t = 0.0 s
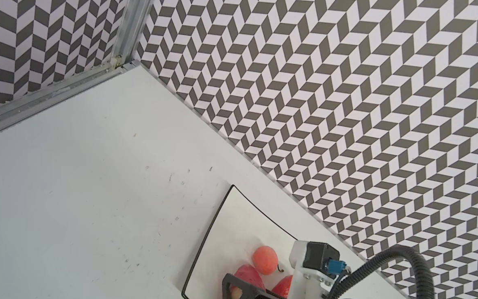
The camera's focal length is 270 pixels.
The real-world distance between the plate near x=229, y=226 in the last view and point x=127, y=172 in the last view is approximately 7.7 inches.
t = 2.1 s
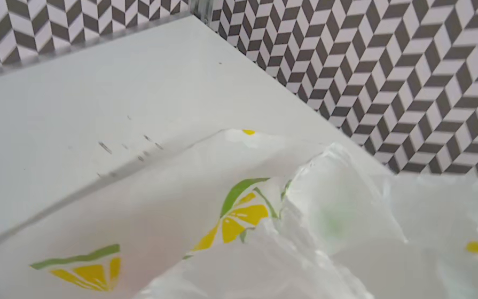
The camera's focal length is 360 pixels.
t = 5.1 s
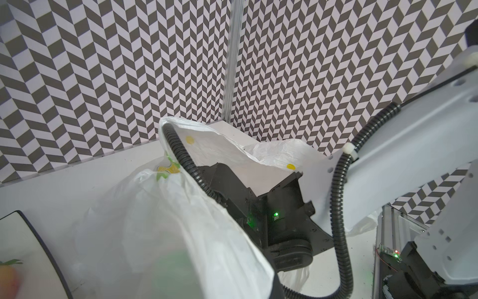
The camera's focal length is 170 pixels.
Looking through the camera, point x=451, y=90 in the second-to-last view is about 20.8 inches away.
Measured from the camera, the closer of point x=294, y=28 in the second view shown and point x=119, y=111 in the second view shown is point x=119, y=111 in the second view shown.
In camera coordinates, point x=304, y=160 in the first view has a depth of 23.9 inches.
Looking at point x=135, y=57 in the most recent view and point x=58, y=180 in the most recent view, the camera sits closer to point x=58, y=180 in the most recent view.
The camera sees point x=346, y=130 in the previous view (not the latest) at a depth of 25.4 inches.
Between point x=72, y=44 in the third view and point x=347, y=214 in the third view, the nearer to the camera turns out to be point x=347, y=214 in the third view.
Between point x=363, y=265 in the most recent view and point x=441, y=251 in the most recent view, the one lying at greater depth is point x=363, y=265 in the most recent view.
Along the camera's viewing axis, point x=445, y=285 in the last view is 10.0 inches out.
